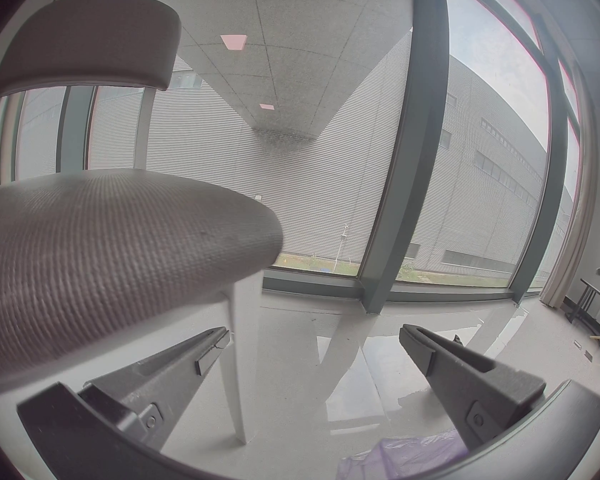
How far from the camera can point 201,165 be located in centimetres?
60.9

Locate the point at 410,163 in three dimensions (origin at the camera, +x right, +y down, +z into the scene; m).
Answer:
(0.368, -0.258, 0.525)

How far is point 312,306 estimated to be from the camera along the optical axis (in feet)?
2.241

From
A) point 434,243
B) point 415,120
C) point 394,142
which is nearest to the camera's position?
point 415,120

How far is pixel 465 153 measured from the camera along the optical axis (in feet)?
1.967

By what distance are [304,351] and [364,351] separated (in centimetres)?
19.4

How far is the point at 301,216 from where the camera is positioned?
70.1 centimetres

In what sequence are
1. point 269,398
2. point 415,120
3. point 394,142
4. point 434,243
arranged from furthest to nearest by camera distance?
point 434,243, point 394,142, point 415,120, point 269,398

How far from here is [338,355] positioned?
1.611 ft

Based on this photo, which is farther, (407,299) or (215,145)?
(407,299)

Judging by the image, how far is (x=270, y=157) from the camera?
61.4 centimetres

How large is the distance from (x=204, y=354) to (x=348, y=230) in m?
0.705

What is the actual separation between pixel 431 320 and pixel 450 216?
0.494 meters

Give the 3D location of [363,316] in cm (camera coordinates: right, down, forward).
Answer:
(24.3, 29.8, 66.3)

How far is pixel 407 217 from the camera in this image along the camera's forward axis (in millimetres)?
552

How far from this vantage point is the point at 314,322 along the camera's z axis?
60.5cm

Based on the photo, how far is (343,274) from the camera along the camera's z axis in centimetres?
79.9

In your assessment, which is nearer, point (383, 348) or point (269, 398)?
point (269, 398)

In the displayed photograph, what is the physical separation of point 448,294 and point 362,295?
0.519 metres

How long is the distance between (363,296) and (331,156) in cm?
57.4

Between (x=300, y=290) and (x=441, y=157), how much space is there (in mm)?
827

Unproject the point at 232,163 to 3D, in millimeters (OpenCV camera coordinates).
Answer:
(-244, -275, 614)

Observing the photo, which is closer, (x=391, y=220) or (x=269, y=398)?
(x=269, y=398)
